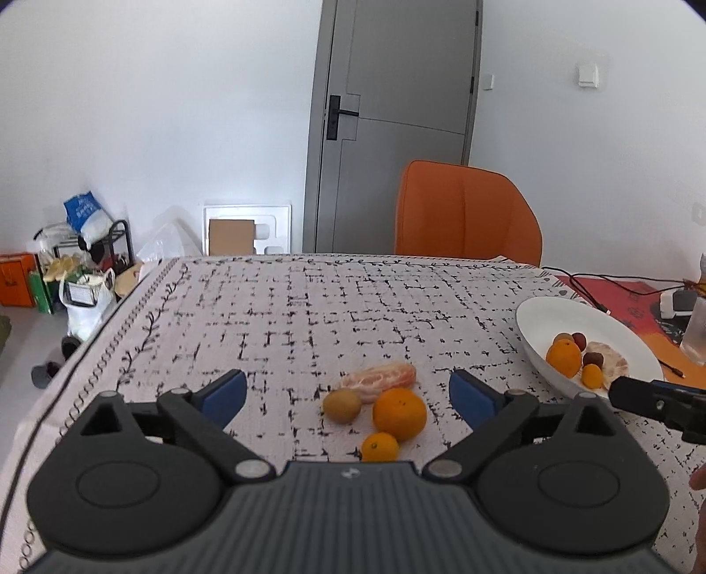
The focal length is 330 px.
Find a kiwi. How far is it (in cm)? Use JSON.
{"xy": [342, 405], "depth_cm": 22.4}
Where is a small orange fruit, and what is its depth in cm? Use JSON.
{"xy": [381, 447], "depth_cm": 19.1}
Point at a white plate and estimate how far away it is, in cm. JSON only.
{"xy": [542, 317], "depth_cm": 35.1}
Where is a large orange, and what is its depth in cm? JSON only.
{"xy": [398, 409], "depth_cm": 20.9}
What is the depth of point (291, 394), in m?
0.247
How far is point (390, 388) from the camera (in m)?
0.247
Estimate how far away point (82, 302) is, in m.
1.191
